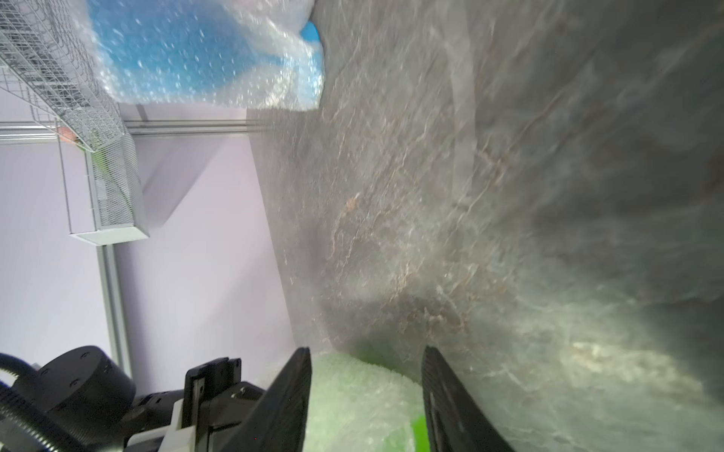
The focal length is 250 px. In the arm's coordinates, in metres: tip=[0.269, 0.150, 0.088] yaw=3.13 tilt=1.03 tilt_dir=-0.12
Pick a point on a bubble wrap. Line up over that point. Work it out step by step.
Bubble wrap: pixel (177, 51)
Going straight down, the gripper lands at: (496, 293)
Offset right in the picture ≈ -0.206 m
Offset up in the picture ≈ 0.124 m
Picture right, in the arm's axes = (cos(yaw), sin(yaw)) = (cos(3.13), sin(3.13)) = (-1.000, 0.012)
Picture up, in the arm's axes = (-sin(yaw), cos(yaw)) = (-0.012, -1.000)
Move = offset right * picture right + offset up * picture up = -0.206 * (-1.000, 0.012) + 0.124 * (-0.012, -1.000) = (0.205, -0.126) m
New position = tip + move = (0.269, 0.150) + (0.205, -0.126) = (0.474, 0.024) m
Distance to move = sqrt(0.205^2 + (-0.126)^2) = 0.241 m
Lined up before moving (within 0.02 m)? 0.241 >= 0.02, so no
